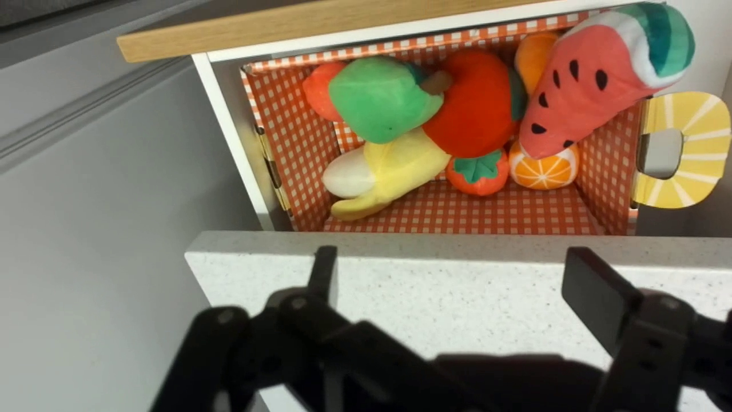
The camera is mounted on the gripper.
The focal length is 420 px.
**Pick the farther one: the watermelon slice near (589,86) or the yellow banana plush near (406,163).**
My answer is the yellow banana plush.

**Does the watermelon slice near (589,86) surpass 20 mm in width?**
yep

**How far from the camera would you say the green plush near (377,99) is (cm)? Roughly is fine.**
I'd estimate 29 cm.

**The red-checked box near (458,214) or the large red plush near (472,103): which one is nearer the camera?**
The large red plush is nearer.

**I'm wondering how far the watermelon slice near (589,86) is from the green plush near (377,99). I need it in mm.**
Roughly 133 mm in a straight line.

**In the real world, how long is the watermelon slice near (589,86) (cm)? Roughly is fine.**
It measures roughly 11 cm.

